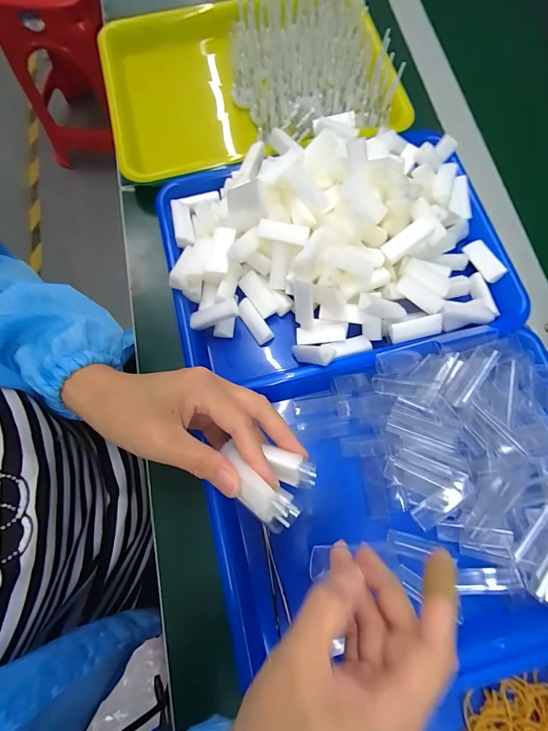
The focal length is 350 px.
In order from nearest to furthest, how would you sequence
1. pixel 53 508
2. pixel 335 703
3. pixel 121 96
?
pixel 335 703 → pixel 53 508 → pixel 121 96

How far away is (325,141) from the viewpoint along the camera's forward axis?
1.125 feet

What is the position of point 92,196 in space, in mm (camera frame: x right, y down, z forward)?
(-694, -643, 1340)

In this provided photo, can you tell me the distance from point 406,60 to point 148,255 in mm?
713

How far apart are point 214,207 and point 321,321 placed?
0.164 m

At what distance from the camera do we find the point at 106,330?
0.917 feet

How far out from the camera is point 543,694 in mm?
268

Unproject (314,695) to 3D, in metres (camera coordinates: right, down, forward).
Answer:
(0.019, 0.158, 0.169)

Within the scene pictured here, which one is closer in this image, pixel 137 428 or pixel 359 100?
pixel 137 428

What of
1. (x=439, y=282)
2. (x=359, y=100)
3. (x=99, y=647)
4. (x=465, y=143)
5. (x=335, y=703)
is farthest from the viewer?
(x=465, y=143)

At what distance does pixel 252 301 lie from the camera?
347 millimetres

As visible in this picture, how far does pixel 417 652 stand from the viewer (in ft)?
0.566

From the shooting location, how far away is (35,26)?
2.851ft

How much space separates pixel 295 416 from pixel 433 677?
0.203 m

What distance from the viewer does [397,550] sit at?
29.9 centimetres

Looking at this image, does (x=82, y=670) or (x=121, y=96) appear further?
(x=121, y=96)

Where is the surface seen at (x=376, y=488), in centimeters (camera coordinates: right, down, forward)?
(9.2, 11.0, 31.4)

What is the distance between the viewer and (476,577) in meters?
0.292

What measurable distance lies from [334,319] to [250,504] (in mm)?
187

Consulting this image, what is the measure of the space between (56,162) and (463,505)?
1577mm

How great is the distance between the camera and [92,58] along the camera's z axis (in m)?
0.876

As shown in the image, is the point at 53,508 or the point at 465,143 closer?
the point at 53,508

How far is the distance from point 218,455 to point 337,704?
139mm
